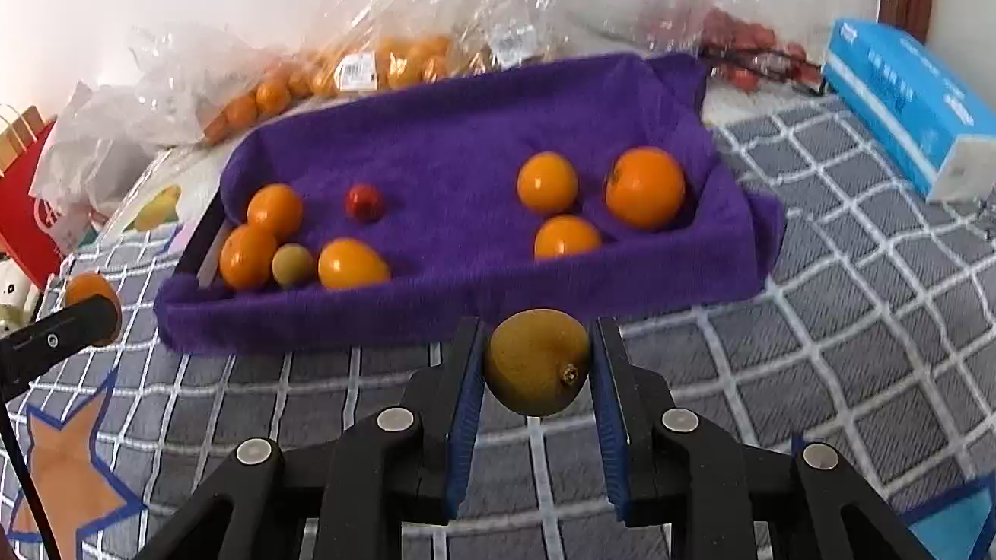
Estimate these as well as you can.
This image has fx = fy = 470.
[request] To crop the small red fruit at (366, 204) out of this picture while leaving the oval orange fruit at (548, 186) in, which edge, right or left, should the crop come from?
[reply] left
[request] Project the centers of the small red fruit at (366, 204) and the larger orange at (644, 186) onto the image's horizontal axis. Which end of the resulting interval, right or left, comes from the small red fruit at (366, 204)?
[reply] left
